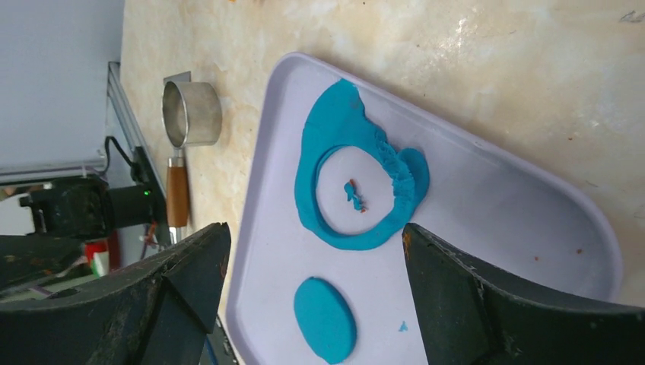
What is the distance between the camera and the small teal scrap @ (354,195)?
Approx. 20.4 centimetres
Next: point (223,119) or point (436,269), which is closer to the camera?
Point (436,269)
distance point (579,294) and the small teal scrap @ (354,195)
Approx. 11.8 centimetres
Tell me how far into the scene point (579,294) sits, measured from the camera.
Approx. 12.6 centimetres
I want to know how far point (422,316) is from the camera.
Approx. 12.2 centimetres
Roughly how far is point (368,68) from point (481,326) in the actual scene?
Approx. 14.9 centimetres
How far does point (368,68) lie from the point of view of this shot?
Approx. 18.7 centimetres
